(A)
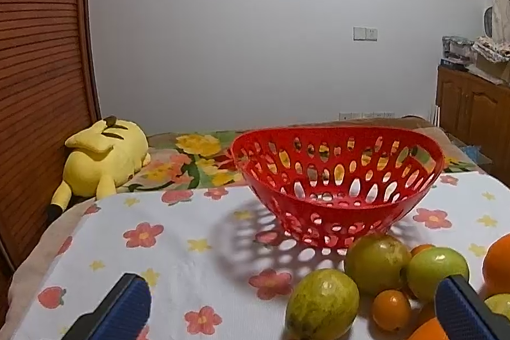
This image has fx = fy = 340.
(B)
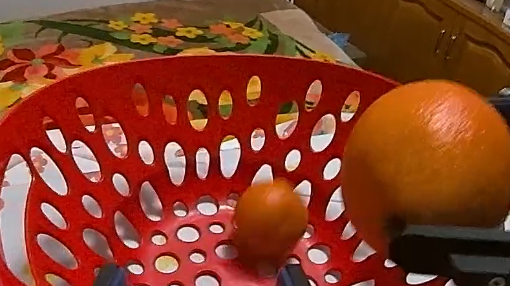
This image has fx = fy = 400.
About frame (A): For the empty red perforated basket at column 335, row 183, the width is 179 millimeters.
